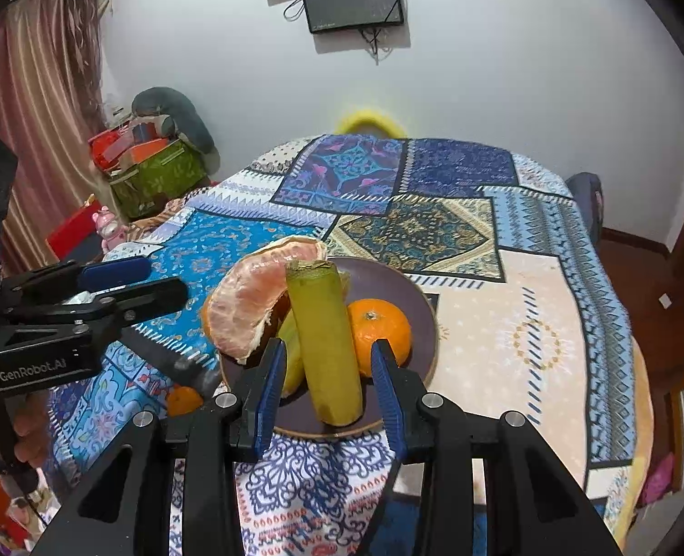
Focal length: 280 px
Prompt: Pixel (119,373) — depth, in inches?
Response: About 9.2 inches from the camera.

Prompt: At which pixel can you see the stalk, and how far away, in inches?
Response: (328,342), 6.7 inches

Prompt: Give a pixel on a pomelo wedge, and its distance along the optical axis in inches.
Response: (248,306), 7.4 inches

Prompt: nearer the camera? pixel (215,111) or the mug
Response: No mug in view, so I can't say.

